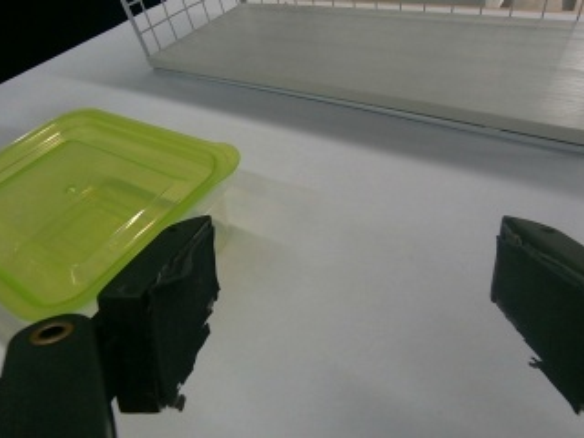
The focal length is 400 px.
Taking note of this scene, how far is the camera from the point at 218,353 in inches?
7.12

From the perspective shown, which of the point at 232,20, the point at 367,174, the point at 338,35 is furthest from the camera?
the point at 232,20

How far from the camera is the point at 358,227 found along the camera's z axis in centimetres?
21.4

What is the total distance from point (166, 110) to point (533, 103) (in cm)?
28.3

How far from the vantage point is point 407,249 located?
0.198 metres

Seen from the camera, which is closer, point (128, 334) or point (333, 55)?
point (128, 334)

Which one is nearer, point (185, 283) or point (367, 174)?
point (185, 283)

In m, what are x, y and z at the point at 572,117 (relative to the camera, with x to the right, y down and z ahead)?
(0.164, -0.059, 0.219)

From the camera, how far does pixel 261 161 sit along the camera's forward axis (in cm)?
27.3

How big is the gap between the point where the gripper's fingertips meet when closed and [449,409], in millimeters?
84

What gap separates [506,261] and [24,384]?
92 mm

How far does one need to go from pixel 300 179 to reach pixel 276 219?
0.035m

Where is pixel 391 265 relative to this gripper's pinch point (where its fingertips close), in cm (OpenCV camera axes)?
(3.2, 1.7, 8.2)

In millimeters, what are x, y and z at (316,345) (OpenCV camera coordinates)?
(11, 55, 173)

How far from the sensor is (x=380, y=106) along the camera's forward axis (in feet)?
0.918

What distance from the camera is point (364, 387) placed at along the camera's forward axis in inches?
6.15

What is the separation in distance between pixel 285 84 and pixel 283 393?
24.0 centimetres

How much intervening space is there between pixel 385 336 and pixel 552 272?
0.105 meters

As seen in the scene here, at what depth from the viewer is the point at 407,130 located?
26.4 cm

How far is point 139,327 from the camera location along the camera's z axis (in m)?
0.067

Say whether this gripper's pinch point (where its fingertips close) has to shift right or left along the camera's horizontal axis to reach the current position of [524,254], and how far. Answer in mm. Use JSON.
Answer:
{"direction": "right", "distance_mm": 32}

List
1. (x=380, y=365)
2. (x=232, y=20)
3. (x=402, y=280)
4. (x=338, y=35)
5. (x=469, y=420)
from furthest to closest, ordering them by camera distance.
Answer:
1. (x=232, y=20)
2. (x=338, y=35)
3. (x=402, y=280)
4. (x=380, y=365)
5. (x=469, y=420)

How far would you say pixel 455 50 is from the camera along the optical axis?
300 millimetres

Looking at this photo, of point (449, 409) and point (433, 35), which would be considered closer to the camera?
point (449, 409)

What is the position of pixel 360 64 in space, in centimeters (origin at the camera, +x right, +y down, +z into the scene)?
(5.5, -12.3, 31.2)

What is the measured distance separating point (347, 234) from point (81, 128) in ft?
0.574

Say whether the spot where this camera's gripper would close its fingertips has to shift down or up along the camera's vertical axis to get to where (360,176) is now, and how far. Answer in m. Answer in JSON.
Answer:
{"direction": "up", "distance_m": 0.033}
